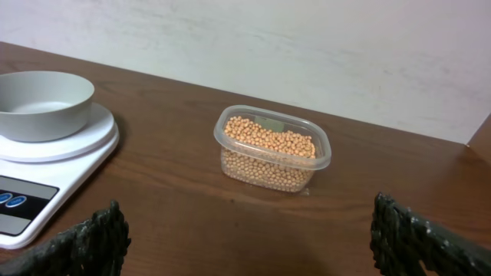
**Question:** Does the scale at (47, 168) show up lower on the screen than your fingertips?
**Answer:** no

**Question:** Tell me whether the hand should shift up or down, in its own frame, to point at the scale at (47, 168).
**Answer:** down

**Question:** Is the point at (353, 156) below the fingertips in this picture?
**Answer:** no

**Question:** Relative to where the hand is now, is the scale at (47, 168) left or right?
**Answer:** left

